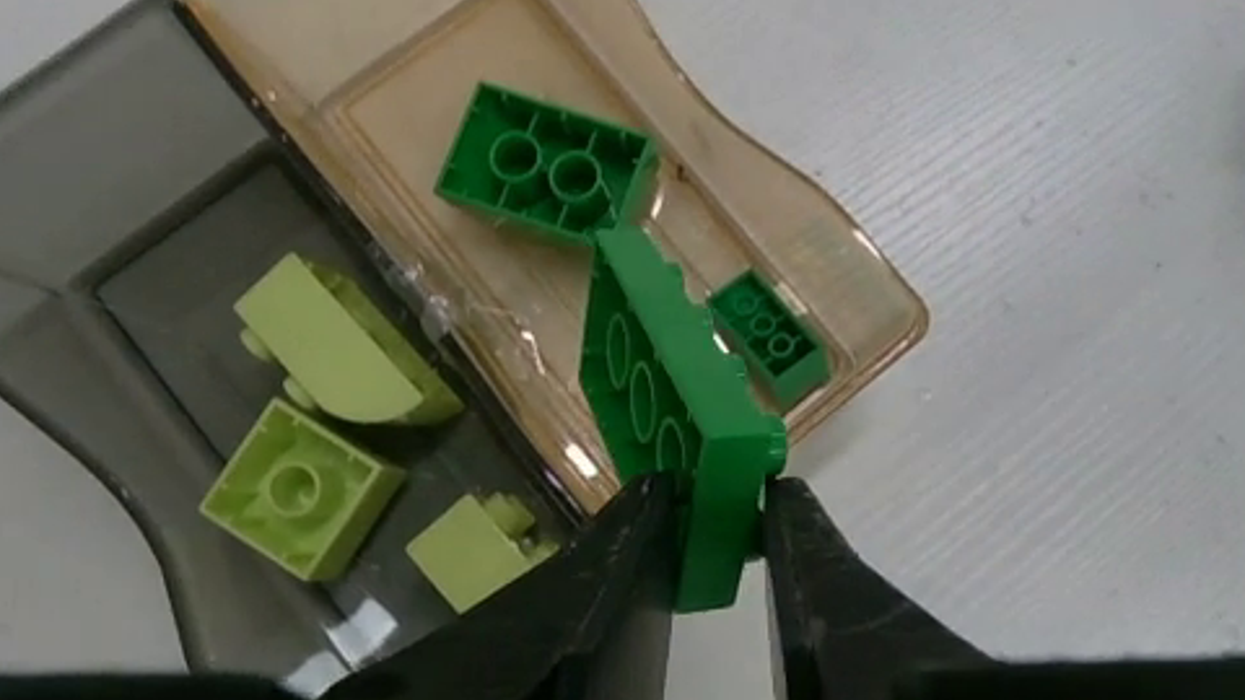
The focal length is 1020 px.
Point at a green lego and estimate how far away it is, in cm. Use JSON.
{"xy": [296, 493], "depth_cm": 24.3}
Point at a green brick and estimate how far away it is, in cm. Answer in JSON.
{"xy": [556, 175], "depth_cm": 25.3}
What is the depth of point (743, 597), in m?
0.26
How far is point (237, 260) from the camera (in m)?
0.27
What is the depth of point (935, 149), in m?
0.28
